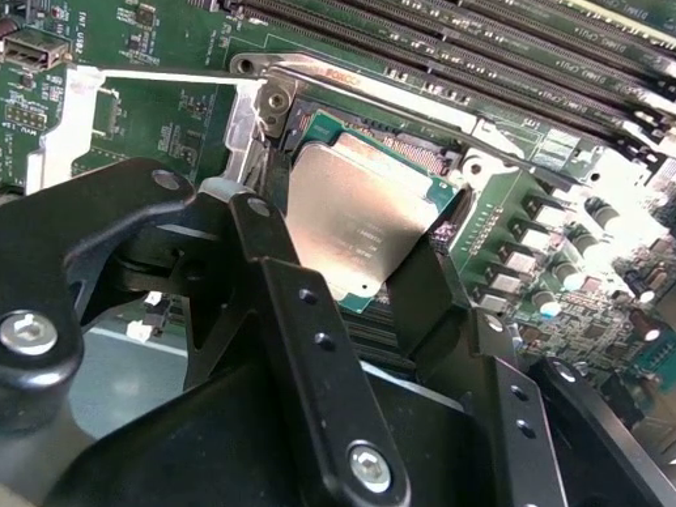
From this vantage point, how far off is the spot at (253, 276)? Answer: 3.5 in
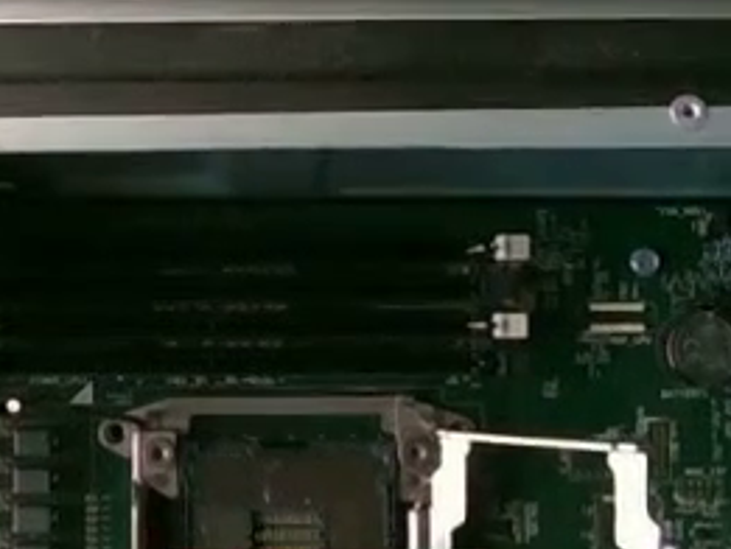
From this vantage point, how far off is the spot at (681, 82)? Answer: 6.4 in
